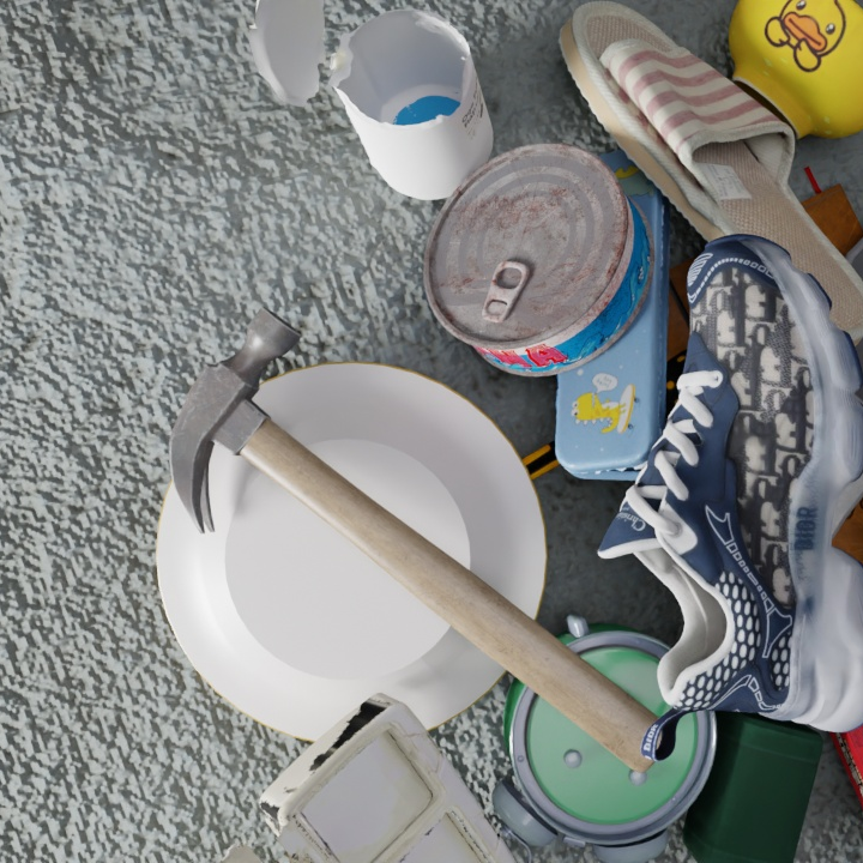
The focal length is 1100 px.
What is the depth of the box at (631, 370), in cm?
64.9
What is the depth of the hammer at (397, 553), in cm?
61.5
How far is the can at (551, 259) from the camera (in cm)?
64.1
